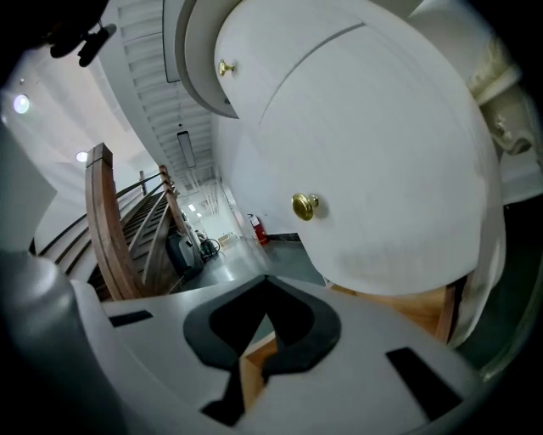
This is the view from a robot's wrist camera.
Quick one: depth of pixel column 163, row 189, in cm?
228.5 cm

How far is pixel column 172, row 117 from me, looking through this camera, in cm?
161.7 cm

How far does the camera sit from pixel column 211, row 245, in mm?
3468 mm

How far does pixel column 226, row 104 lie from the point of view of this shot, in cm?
31.1 cm

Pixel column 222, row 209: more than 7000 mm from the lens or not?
No

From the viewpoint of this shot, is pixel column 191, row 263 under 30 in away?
No

